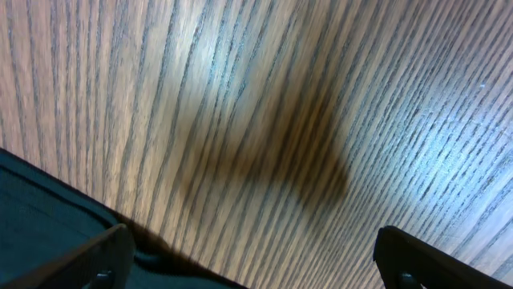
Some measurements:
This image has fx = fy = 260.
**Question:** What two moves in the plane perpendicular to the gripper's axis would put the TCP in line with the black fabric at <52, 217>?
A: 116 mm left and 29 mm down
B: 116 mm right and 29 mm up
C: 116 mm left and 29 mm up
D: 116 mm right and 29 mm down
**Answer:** A

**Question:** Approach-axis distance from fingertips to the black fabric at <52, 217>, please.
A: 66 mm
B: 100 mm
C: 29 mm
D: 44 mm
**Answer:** D

